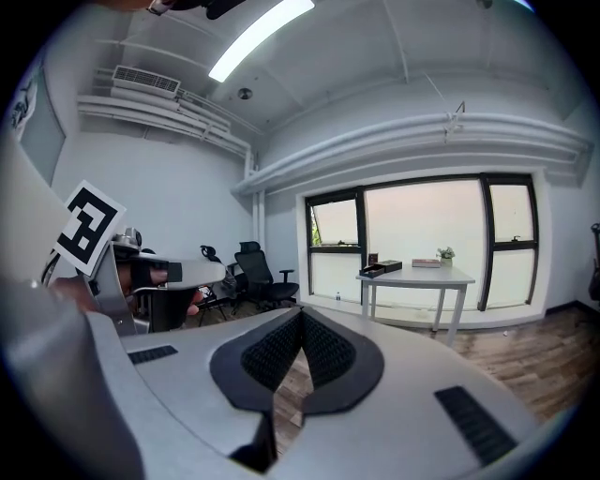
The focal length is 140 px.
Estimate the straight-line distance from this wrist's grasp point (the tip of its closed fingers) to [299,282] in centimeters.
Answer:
212.7

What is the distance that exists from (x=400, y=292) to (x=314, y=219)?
1.730m

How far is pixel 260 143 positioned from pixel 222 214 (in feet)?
5.187

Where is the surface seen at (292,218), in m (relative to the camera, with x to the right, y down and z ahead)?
(-0.165, -0.315, 2.195)

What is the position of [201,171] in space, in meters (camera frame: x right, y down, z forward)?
(-1.647, -1.104, 1.886)

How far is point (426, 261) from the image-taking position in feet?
3.601

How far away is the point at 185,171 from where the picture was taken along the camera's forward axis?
5.547 feet

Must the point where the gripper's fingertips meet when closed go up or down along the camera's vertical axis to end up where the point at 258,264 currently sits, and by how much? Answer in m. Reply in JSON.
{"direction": "down", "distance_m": 0.317}

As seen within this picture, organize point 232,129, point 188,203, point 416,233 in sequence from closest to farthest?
point 416,233
point 188,203
point 232,129

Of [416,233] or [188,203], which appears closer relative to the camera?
[416,233]

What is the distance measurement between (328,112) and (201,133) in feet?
6.172

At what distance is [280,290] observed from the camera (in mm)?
1666

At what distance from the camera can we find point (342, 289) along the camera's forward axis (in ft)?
6.833

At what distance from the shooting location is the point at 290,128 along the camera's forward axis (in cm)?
201.6

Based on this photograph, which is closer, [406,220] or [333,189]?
[406,220]

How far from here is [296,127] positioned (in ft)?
6.352

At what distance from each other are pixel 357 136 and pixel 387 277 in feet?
4.063

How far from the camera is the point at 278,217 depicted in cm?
236.3

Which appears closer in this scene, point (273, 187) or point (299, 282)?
point (299, 282)

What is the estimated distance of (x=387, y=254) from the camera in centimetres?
170.1

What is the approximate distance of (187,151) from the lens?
1.681 meters

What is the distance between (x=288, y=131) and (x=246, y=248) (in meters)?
2.018

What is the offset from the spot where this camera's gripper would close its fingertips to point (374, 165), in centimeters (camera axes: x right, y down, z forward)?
(86.0, -92.7, 136.1)

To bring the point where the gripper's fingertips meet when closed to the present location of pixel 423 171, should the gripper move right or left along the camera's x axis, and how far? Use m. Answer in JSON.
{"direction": "right", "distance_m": 1.330}

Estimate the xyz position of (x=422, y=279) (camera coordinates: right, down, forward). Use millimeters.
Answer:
(835, 285, 796)

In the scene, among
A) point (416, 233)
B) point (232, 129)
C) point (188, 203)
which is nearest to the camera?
point (416, 233)

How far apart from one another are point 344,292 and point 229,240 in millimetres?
2079
